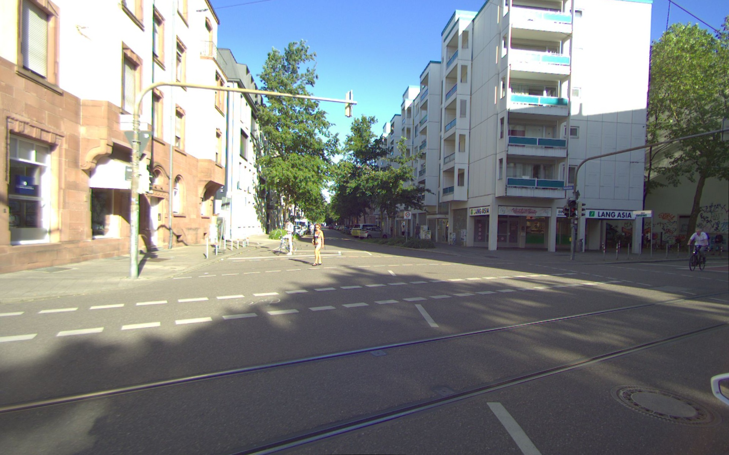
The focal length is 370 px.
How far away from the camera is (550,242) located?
27.6 meters

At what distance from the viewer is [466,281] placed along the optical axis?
9.93 m

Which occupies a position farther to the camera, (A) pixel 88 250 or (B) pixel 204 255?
(B) pixel 204 255

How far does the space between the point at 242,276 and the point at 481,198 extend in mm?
21956

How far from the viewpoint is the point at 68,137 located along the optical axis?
11888mm

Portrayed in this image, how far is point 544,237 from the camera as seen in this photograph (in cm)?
3213

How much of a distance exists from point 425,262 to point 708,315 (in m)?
8.94

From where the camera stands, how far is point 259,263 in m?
13.8

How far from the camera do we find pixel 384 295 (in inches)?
302

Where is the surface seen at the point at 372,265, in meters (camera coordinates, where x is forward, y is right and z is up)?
(13.14, 0.19, -1.19)

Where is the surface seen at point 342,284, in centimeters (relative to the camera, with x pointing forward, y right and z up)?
(894, -60, -125)

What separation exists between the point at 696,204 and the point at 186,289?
1847 inches

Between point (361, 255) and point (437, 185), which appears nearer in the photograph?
point (361, 255)

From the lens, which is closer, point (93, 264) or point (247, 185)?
point (93, 264)

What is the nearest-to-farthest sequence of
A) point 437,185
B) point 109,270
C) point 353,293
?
point 353,293
point 109,270
point 437,185

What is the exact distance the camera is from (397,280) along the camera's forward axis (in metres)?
9.83

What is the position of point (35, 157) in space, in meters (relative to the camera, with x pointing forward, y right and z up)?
(11.11, -9.85, 2.08)

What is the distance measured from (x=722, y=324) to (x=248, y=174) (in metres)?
39.4

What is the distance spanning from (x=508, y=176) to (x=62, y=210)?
78.7 ft

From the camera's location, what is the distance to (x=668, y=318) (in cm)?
645

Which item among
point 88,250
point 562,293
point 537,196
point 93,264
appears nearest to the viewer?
point 562,293

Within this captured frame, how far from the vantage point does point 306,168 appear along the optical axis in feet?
136

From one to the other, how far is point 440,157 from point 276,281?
27.8 m
